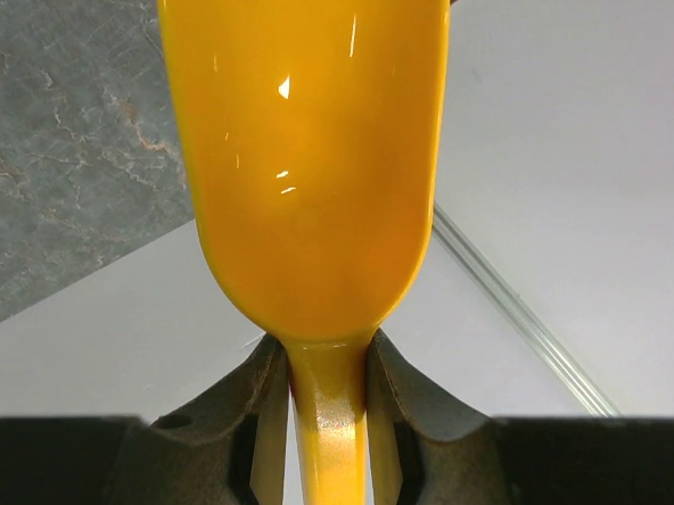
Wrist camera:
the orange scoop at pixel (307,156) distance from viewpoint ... 10.5 centimeters
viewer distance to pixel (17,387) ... 44.6 centimeters
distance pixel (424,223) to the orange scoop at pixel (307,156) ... 3.4 centimeters
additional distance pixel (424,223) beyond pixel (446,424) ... 4.8 centimeters
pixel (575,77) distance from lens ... 51.7 centimeters
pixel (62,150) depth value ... 30.5 centimeters
